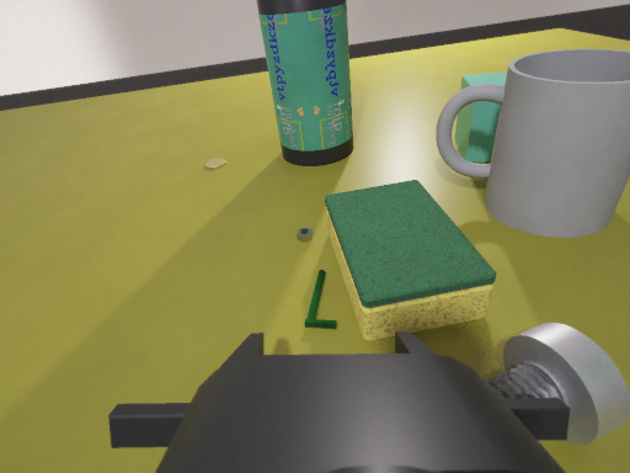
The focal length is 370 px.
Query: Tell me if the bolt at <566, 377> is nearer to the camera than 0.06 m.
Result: no
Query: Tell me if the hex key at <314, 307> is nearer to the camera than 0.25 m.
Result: yes
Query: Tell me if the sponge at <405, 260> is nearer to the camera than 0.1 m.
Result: no
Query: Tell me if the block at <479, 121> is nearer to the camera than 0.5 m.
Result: yes
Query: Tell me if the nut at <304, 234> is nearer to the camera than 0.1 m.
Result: no
